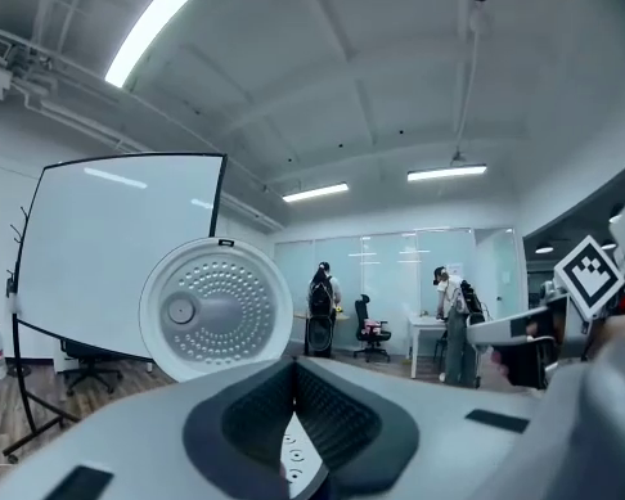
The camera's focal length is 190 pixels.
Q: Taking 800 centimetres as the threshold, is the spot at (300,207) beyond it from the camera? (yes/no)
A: No
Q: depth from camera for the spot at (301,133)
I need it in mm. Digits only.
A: 3097
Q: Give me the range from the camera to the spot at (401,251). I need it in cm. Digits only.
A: 369.6
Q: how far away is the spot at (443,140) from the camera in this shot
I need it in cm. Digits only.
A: 273.4
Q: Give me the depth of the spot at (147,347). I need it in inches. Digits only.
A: 8.5
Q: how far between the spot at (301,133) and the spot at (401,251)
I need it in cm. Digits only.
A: 286.3
